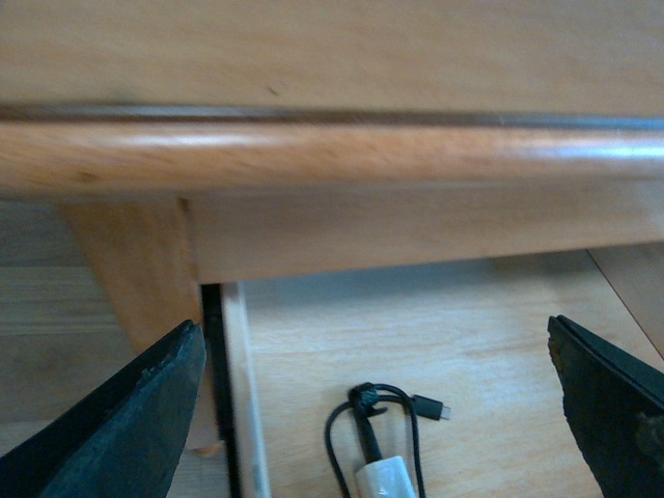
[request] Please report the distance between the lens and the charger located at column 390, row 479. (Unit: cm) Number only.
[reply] 23.9
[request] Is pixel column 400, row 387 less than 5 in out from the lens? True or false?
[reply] False.
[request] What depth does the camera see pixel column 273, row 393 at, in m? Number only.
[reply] 0.292
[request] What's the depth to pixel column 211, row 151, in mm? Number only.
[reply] 119
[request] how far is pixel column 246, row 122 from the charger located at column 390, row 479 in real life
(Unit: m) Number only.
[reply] 0.215
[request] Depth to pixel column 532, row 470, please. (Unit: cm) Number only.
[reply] 29.5
